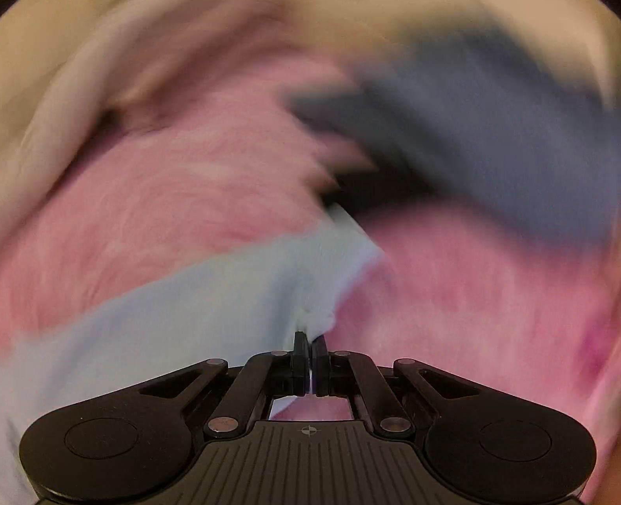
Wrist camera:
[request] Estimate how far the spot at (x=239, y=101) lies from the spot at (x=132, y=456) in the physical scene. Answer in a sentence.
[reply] Going straight from the spot at (x=132, y=456) to the spot at (x=239, y=101) covers 0.595 metres.
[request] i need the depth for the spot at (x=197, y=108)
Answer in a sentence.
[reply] The picture puts the spot at (x=197, y=108) at a depth of 0.530 metres.
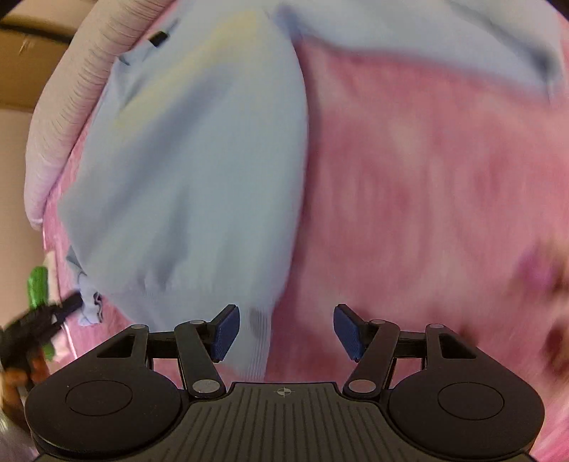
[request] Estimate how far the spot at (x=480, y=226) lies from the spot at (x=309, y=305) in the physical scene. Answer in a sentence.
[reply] Going straight from the spot at (x=309, y=305) to the spot at (x=480, y=226) covers 0.124 metres.
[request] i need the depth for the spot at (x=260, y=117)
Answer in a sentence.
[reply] The picture puts the spot at (x=260, y=117) at a depth of 0.178 metres.
